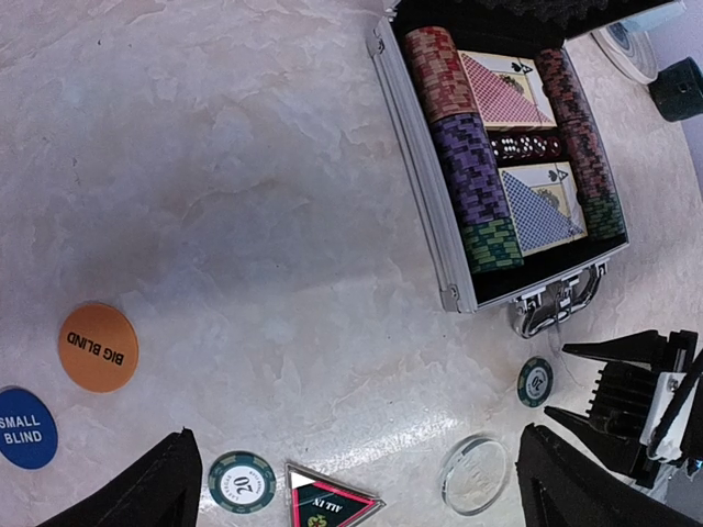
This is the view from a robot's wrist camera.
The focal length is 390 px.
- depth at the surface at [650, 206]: 37.9 centimeters
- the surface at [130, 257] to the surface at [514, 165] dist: 26.3 centimeters
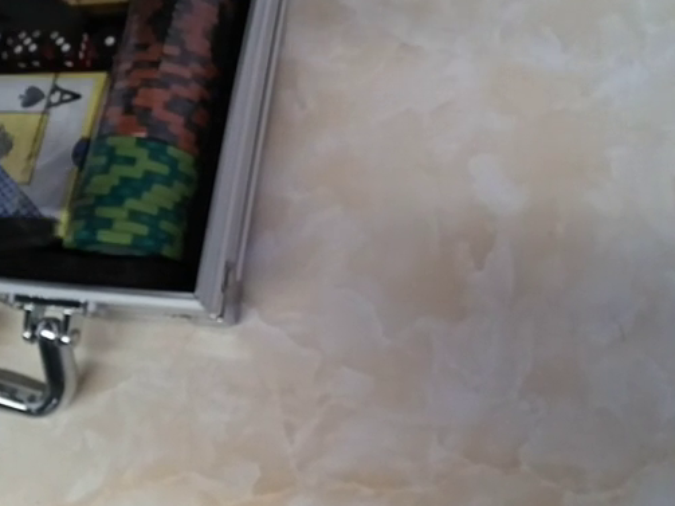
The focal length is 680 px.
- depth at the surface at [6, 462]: 22.5 centimeters
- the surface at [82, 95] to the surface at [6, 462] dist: 13.6 centimeters
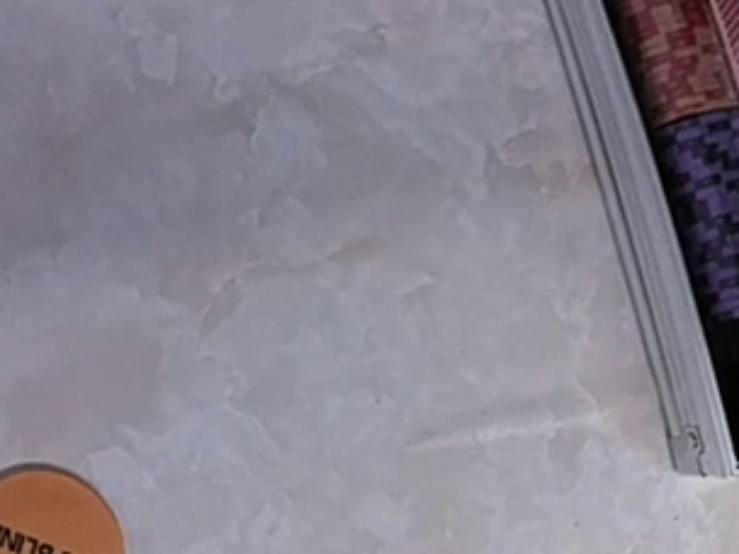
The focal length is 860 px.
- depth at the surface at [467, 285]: 28.2 centimeters
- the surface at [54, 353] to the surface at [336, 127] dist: 11.5 centimeters
